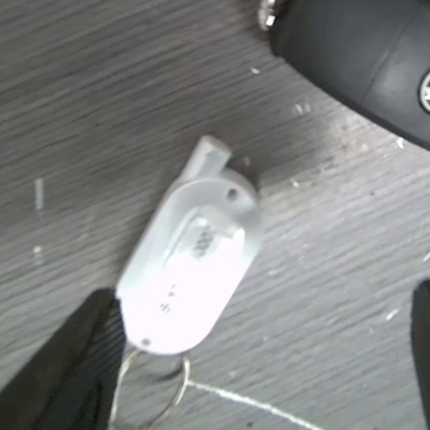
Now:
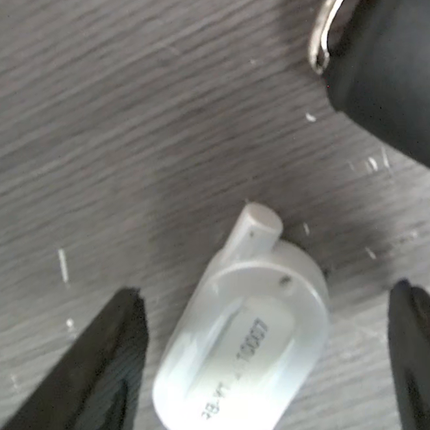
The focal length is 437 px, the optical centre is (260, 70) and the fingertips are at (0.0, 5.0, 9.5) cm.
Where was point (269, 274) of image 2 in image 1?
[219, 187]
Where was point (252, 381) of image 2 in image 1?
[199, 283]
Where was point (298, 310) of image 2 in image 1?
[239, 220]
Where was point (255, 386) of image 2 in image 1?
[201, 287]
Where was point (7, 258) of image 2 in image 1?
out of view
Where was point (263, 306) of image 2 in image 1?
[213, 214]
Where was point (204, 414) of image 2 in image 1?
[159, 311]
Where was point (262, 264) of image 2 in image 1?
[214, 180]
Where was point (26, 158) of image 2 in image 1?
[19, 94]
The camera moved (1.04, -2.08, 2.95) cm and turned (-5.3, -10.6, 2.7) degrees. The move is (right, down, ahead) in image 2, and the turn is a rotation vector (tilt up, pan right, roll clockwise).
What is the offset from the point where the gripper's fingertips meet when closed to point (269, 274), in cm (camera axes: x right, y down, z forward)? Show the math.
Match in image 1: (219, 187)
Lens distortion: small
Corrected for the turn = (219, 187) rotated by (5.3, 10.6, -2.7) degrees = (305, 144)
Disparity in y = 144 - 274 = -130 px
Pixels from centre = 144 - 70 = 74 px
Depth = (focal length * move down - pixels from centre * move ahead) / disparity = (437 * (-2.08) - 74 * 2.95) / (-130) = (-908.96 - 218.3) / (-130) = -1127.26 / (-130) = 8.7 cm
Right of the camera ~ 0.2 cm
Down from the camera ~ 3.8 cm
Offset = (right, down, depth) - fingertips = (0.2, 3.8, 8.7) - (0.0, 5.0, 9.5) = (0.2, -1.2, -0.8) cm
Between the fingers? maybe
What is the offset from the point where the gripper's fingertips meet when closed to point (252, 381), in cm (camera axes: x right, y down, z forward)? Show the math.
Match in image 1: (199, 283)
Lens distortion: small
Corrected for the turn = (199, 283) rotated by (5.3, 10.6, -2.7) degrees = (290, 234)
Disparity in y = 234 - 381 = -147 px
Pixels from centre = 234 - 70 = 164 px
Depth = (focal length * move down - pixels from centre * move ahead) / disparity = (437 * (-2.08) - 164 * 2.95) / (-147) = (-908.96 - 483.8) / (-147) = -1392.76 / (-147) = 9.5 cm
Right of the camera ~ -0.2 cm
Down from the camera ~ 6.3 cm
Offset = (right, down, depth) - fingertips = (-0.2, 6.3, 9.5) - (0.0, 5.0, 9.5) = (-0.2, 1.3, 0.0) cm
Between the fingers? maybe
